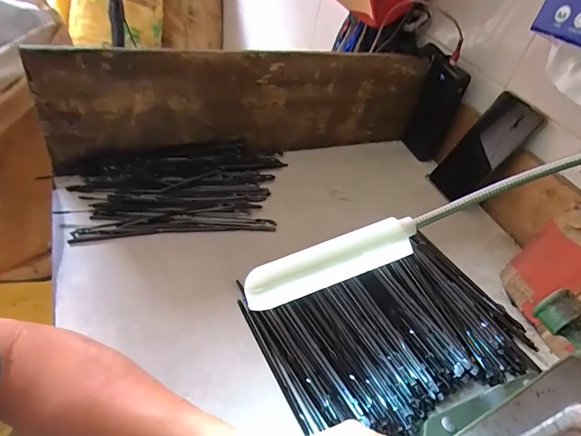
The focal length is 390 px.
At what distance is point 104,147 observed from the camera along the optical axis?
48.5 centimetres

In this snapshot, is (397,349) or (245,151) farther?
(245,151)

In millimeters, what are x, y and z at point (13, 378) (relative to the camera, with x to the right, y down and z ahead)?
(-178, 103, 251)

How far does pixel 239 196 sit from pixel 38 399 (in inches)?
12.62

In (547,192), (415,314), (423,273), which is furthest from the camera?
(547,192)

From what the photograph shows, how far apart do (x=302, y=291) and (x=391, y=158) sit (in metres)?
0.498

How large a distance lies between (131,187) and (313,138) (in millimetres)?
295

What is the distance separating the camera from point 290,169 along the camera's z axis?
0.589 m

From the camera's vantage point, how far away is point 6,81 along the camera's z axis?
1.582 feet

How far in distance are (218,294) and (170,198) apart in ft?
0.490

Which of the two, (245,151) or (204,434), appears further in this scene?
(245,151)

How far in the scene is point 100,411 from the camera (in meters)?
0.252

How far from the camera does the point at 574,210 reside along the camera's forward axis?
1.320 ft

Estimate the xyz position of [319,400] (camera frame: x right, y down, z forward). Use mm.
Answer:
(26, 165, 352)

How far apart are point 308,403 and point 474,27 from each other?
60.0 centimetres

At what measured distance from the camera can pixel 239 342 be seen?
15.17 inches

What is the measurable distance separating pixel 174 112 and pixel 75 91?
116 mm

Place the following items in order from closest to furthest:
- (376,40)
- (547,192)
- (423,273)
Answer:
(423,273) < (547,192) < (376,40)

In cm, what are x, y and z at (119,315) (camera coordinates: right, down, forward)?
(-17.0, 9.7, 38.7)

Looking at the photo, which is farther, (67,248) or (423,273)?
(423,273)

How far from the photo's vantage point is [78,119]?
0.464 m

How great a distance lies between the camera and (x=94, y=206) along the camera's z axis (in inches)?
18.12

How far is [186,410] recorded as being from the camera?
0.832 ft
